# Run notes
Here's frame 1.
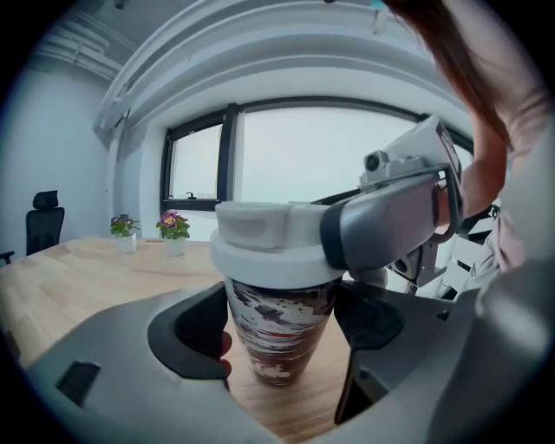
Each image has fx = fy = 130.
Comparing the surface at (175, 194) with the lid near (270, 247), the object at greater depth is the surface at (175, 194).
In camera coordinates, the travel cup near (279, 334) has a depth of 9.2 cm.
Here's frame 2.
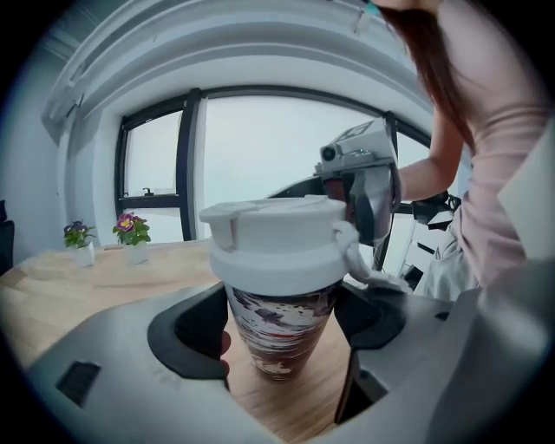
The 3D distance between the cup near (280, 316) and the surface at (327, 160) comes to 17.2 cm.
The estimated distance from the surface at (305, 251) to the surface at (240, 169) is 97.7 cm.
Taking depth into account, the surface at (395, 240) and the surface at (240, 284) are 159.5 cm apart.
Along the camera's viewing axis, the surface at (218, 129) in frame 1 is 100.5 cm out.
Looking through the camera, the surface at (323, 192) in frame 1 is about 92.7 cm away.
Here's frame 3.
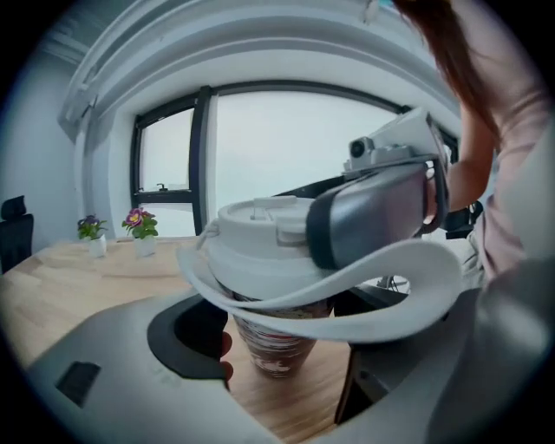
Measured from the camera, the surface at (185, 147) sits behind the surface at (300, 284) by 80.8 cm.
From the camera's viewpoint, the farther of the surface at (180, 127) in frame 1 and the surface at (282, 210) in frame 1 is the surface at (180, 127) in frame 1.
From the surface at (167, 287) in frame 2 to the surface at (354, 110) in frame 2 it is 154.3 cm.
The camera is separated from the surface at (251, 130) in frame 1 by 97.2 cm.
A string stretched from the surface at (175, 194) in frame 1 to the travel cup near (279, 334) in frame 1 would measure 169.0 cm.
